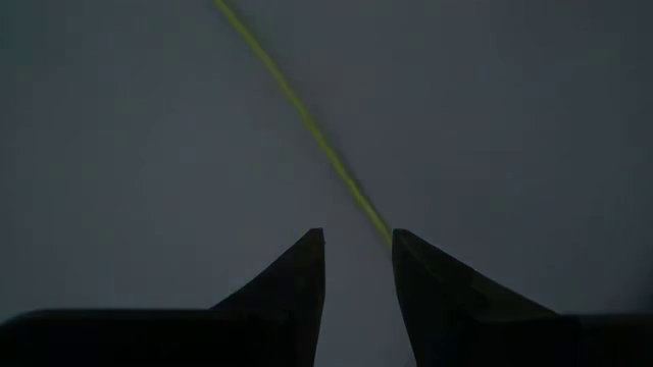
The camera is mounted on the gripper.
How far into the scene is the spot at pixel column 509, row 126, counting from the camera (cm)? 17.9 centimetres
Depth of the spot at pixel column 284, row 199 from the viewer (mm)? 222 millimetres
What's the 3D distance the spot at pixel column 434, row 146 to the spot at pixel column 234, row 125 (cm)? 13.3 centimetres
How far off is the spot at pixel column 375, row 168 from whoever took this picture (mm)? 202 millimetres
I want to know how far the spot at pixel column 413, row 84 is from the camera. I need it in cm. 19.2 centimetres
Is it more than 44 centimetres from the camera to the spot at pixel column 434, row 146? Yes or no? no
